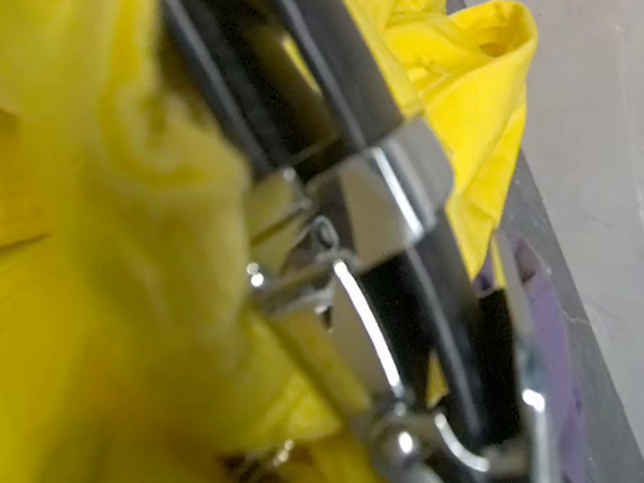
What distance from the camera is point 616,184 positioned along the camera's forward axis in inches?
20.00

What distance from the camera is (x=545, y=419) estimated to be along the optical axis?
8.0 cm

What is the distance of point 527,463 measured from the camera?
3.11 inches

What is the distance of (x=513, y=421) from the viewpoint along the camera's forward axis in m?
0.08

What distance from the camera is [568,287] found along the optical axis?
20.69 inches

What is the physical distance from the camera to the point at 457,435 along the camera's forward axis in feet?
0.27

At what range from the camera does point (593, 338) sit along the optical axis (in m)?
0.53

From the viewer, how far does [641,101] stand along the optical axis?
1.564 ft

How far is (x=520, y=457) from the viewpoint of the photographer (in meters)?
0.08
